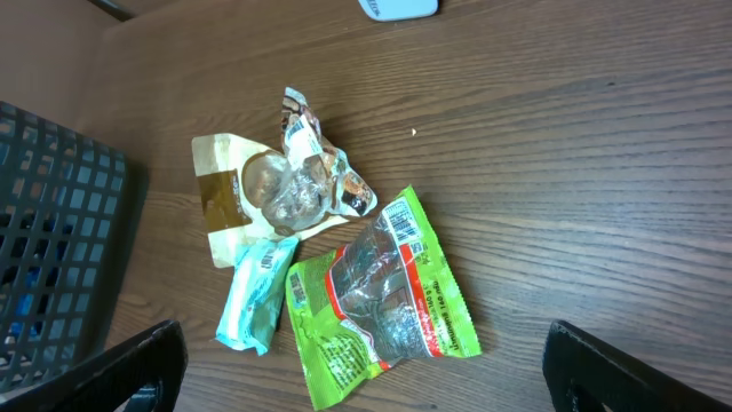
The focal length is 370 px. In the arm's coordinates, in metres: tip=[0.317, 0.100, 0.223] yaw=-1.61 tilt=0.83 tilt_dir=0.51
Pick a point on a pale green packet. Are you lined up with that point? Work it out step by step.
Pale green packet: at (378, 308)
Spot straight below the gripper: (508, 314)
Gap right in the picture: about -0.096 m
Gap up in the picture: about 0.003 m
Picture right, in the arm's axes = (cos(yaw), sin(yaw)) = (cos(-1.61), sin(-1.61)) = (-0.039, -0.999)
Picture up, in the arm's axes = (-sin(yaw), cos(yaw)) = (0.999, -0.039)
Move = gap right * picture right + gap up * picture up = -0.096 * (-0.039, -0.999) + 0.003 * (0.999, -0.039) = (0.007, 0.096) m
New position = tip + move = (0.317, 0.100) + (0.007, 0.096) = (0.324, 0.196) m
Length of the move = sqrt(0.007^2 + 0.096^2) = 0.096 m
Lined up (within 0.02 m)? 0.096 >= 0.02, so no
